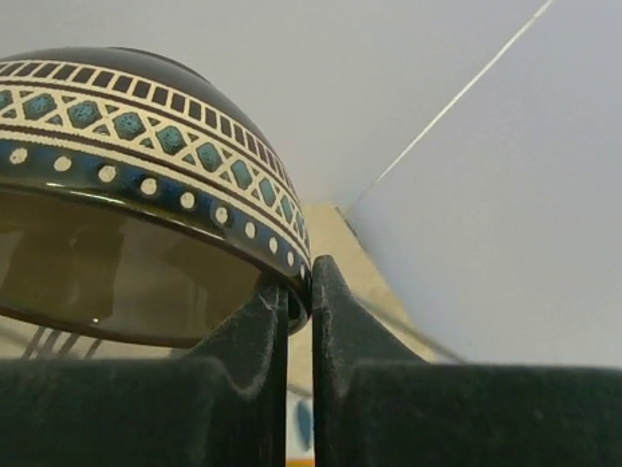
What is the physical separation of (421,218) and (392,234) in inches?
1.85

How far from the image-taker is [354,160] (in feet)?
2.06

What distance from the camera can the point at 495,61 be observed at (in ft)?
1.97

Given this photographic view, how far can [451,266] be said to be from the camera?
2.065ft

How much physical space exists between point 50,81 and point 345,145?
500mm

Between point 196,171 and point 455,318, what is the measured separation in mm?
569

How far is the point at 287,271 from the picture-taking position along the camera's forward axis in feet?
0.38

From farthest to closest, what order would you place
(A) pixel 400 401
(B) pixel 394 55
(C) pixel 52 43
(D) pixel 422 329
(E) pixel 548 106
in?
1. (D) pixel 422 329
2. (E) pixel 548 106
3. (B) pixel 394 55
4. (C) pixel 52 43
5. (A) pixel 400 401

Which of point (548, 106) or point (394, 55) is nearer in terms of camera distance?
point (394, 55)

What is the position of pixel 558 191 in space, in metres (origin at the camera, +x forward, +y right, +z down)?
(0.554, 0.261, -0.045)

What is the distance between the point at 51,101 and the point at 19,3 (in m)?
0.24

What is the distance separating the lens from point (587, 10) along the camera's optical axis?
535 millimetres

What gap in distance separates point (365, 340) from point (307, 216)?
20.82 inches

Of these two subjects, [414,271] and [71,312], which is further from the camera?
[414,271]

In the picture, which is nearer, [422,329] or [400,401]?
[400,401]

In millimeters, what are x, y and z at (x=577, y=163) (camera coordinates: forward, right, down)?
(542, 275, -73)

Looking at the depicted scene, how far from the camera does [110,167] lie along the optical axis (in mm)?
92

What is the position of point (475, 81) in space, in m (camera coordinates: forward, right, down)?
(0.615, 0.194, -0.180)

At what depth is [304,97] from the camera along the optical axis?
482 mm

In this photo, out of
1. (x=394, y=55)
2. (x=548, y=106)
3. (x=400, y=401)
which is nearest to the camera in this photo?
(x=400, y=401)

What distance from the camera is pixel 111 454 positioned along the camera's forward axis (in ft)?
0.10

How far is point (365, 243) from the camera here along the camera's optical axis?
70.8 centimetres

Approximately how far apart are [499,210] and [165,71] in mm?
536
